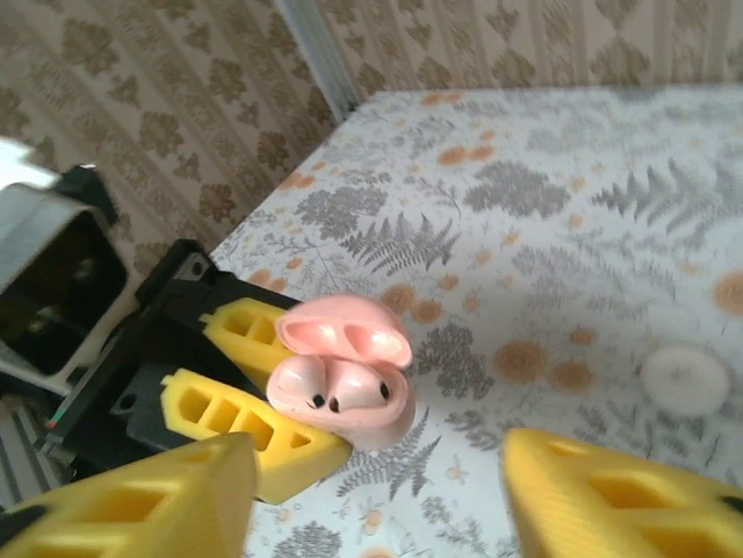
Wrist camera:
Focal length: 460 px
[request] Give the 3D coordinates of the small white disc relative to the camera origin, in centimetres, with the axis convention x forward, y left, z up.
[reply] 29.3, -20.3, -6.4
